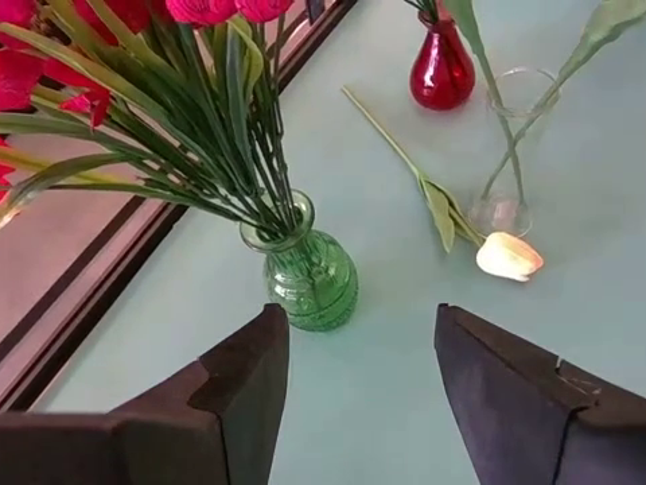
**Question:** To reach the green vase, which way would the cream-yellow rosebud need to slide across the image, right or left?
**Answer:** left

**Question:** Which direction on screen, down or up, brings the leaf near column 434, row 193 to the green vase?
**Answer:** down

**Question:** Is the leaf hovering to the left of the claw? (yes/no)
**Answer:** no

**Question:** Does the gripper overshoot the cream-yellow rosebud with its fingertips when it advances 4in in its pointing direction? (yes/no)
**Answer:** no

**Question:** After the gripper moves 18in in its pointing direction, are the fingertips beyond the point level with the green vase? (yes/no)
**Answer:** yes

